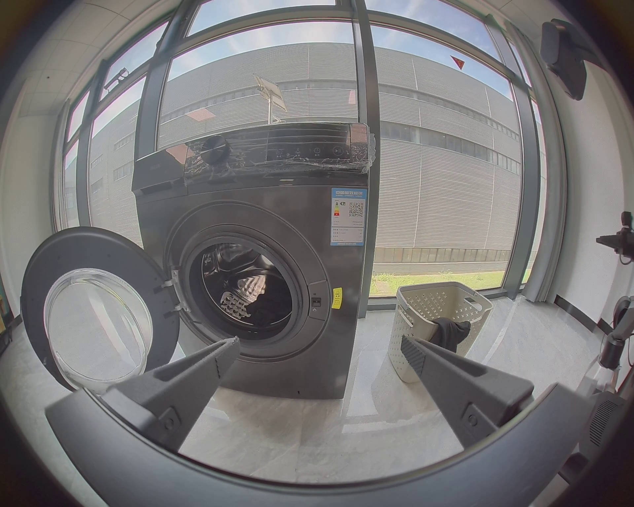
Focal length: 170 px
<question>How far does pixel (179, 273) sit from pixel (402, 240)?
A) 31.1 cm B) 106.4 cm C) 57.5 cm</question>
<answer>B)</answer>
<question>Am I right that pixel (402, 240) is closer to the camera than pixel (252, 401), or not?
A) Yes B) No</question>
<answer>B)</answer>
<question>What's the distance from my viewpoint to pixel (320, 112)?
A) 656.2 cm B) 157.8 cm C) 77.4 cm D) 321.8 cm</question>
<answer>C)</answer>
